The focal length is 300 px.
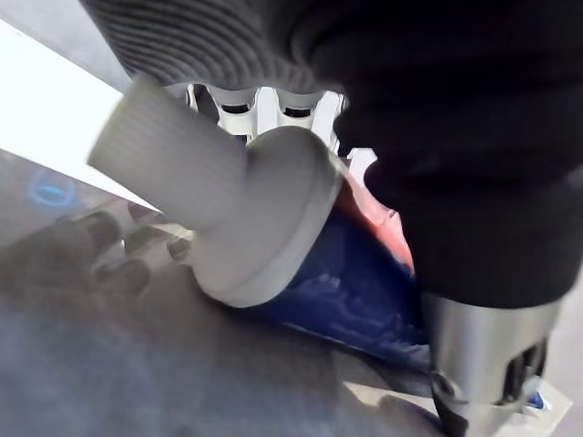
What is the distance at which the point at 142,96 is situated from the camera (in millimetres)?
64

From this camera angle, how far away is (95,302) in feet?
0.20

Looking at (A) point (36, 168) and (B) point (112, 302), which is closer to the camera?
(B) point (112, 302)

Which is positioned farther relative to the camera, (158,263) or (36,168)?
(36,168)

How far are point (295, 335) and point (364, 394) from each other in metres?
0.02

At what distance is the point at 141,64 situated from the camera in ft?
0.21

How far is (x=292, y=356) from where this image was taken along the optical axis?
0.234ft

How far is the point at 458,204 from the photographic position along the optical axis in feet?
0.16

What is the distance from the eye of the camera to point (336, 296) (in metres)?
0.07

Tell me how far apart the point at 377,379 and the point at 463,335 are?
0.03 m

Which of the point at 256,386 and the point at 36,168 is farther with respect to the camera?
the point at 36,168

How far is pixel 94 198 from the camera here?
0.12m

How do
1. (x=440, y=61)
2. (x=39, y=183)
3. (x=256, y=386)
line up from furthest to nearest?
(x=39, y=183), (x=256, y=386), (x=440, y=61)

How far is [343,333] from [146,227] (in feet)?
0.23

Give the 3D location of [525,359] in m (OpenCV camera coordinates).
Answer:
(0.053, 0.032, 0.065)

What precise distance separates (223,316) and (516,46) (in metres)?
0.07

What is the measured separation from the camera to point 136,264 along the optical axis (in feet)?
0.24

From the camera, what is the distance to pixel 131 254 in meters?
0.08

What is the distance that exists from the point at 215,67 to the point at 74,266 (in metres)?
0.05

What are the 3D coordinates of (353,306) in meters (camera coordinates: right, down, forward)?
(0.014, 0.020, 0.067)

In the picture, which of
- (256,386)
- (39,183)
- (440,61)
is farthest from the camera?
(39,183)

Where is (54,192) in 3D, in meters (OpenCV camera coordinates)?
(-0.093, -0.010, 0.122)
